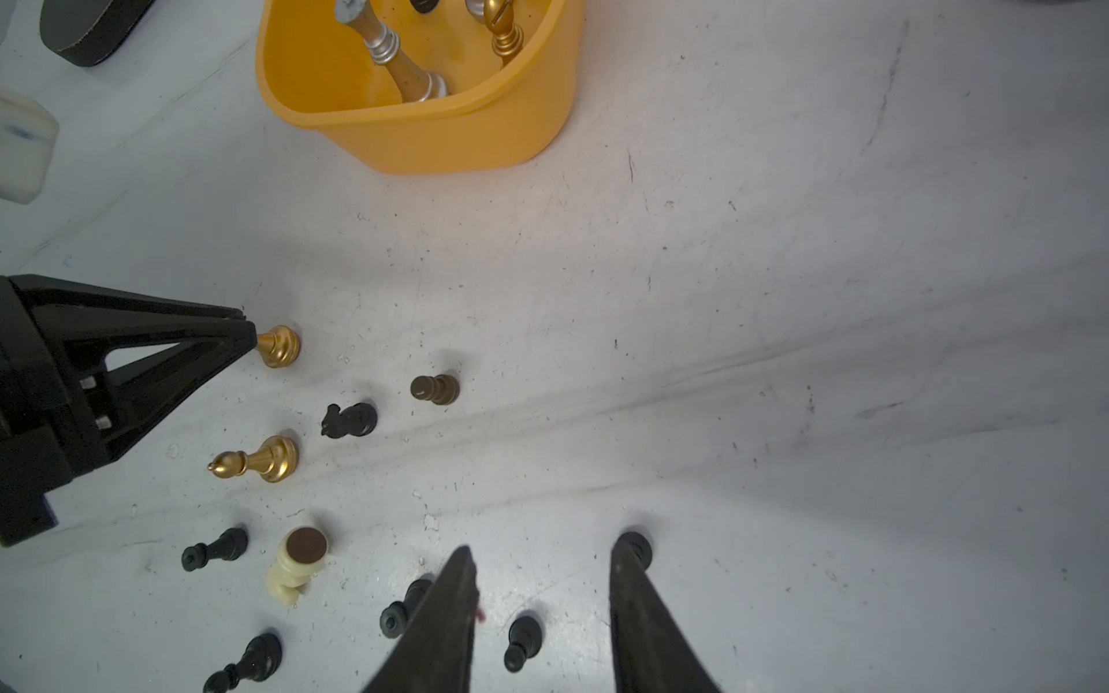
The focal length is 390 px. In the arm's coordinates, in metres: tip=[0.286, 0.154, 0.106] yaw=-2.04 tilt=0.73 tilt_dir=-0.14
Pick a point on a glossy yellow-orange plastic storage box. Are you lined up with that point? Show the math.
Glossy yellow-orange plastic storage box: at (502, 114)
Spot straight below the gripper: (595, 507)
Gap right in the image: about -0.030 m
Gap up in the image: about 0.159 m
Image right, in the arm's axes = (cos(yaw), sin(yaw)) = (cos(-2.04), sin(-2.04)) = (-0.452, -0.892)
Image up, in the arm's axes = (-sin(yaw), cos(yaw)) = (0.892, -0.452)
Move = gap right * image right + gap up * image up = -0.030 * (-0.452, -0.892) + 0.159 * (0.892, -0.452) = (0.155, -0.045) m
Goal = tip + move = (0.286, 0.154) + (0.155, -0.045) = (0.441, 0.109) m
Length of the move = sqrt(0.155^2 + (-0.045)^2) = 0.161 m
Lined up (within 0.02 m)? 0.161 >= 0.02, so no
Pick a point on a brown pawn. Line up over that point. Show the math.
Brown pawn: at (436, 388)
Spot straight below the gripper: (595, 507)
Gap right in the image: about -0.074 m
Gap up in the image: about 0.051 m
Image right, in the arm's axes = (cos(yaw), sin(yaw)) = (cos(-2.04), sin(-2.04)) = (-0.452, -0.892)
Image up, in the arm's axes = (-sin(yaw), cos(yaw)) = (0.892, -0.452)
Move = gap right * image right + gap up * image up = -0.074 * (-0.452, -0.892) + 0.051 * (0.892, -0.452) = (0.079, 0.043) m
Goal = tip + move = (0.286, 0.154) + (0.079, 0.043) = (0.365, 0.197) m
Length of the move = sqrt(0.079^2 + 0.043^2) = 0.090 m
Lined up to begin with (within 0.02 m)? 0.090 >= 0.02, so no
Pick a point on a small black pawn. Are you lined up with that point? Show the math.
Small black pawn: at (229, 547)
Spot straight below the gripper: (595, 507)
Gap right in the image: about -0.213 m
Gap up in the image: about -0.031 m
Image right, in the arm's axes = (cos(yaw), sin(yaw)) = (cos(-2.04), sin(-2.04)) = (-0.452, -0.892)
Image up, in the arm's axes = (-sin(yaw), cos(yaw)) = (0.892, -0.452)
Move = gap right * image right + gap up * image up = -0.213 * (-0.452, -0.892) + (-0.031) * (0.892, -0.452) = (0.069, 0.204) m
Goal = tip + move = (0.286, 0.154) + (0.069, 0.204) = (0.355, 0.358) m
Length of the move = sqrt(0.069^2 + 0.204^2) = 0.215 m
Lined up (within 0.02 m)? 0.215 >= 0.02, so no
